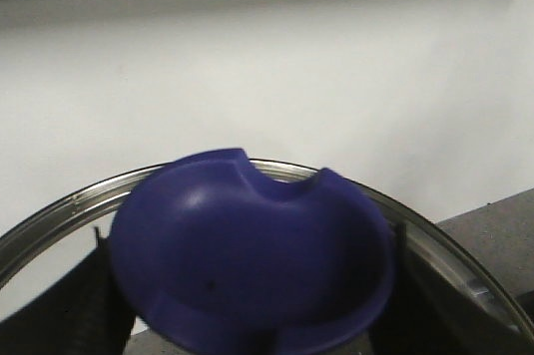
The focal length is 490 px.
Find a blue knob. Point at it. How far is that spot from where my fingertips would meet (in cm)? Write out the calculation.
Where the fingertips would meet: at (254, 264), depth ≈ 11.6 cm
Blue knob: at (252, 268), depth ≈ 11.3 cm
Ahead = object depth - fingertip depth = 11.3 - 11.6 = -0.3 cm
Right of the fingertips ≈ -0.1 cm
Down from the fingertips ≈ 0.0 cm
Distance = √(ahead² + right² + down²) = √((-0.3)² + (-0.1)² + 0.0²) = 0.3 cm
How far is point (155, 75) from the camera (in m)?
0.31
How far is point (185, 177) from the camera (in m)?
0.12
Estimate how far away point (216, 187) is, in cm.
12.6
